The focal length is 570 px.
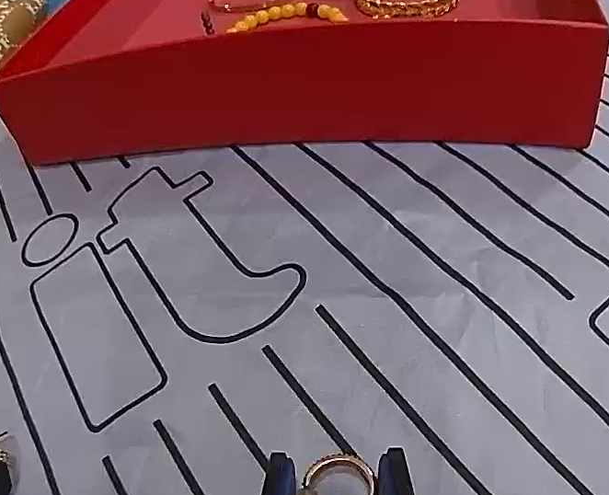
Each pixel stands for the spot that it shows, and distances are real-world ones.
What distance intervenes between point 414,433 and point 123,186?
0.15 meters

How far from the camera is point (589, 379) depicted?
0.13 metres

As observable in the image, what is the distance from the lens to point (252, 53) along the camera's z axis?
18.2 cm

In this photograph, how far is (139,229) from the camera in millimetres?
200

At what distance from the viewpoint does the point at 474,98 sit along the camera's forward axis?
0.18 metres

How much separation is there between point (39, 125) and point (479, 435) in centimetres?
20.8

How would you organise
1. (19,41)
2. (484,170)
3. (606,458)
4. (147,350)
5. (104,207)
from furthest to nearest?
(19,41)
(104,207)
(484,170)
(147,350)
(606,458)

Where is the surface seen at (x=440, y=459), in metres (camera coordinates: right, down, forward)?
(0.032, 0.050, 0.127)

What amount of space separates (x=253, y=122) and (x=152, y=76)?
41 mm

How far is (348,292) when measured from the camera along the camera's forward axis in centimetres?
16.3

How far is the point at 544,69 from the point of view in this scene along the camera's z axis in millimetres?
164

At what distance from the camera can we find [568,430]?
0.12 metres

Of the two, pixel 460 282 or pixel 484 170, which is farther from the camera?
pixel 484 170

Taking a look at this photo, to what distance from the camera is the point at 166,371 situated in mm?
158

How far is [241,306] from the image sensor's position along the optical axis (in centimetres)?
16.7

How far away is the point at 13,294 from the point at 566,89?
20.5cm

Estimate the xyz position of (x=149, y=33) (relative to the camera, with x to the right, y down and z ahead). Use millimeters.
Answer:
(-92, -130, 317)

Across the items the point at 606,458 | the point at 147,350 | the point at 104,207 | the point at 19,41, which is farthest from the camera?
the point at 19,41

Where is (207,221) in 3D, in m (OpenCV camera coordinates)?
(-0.033, -0.009, 0.194)

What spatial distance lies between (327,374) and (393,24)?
10.5 cm

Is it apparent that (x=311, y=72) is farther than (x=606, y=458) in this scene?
Yes

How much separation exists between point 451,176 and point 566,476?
10.5cm
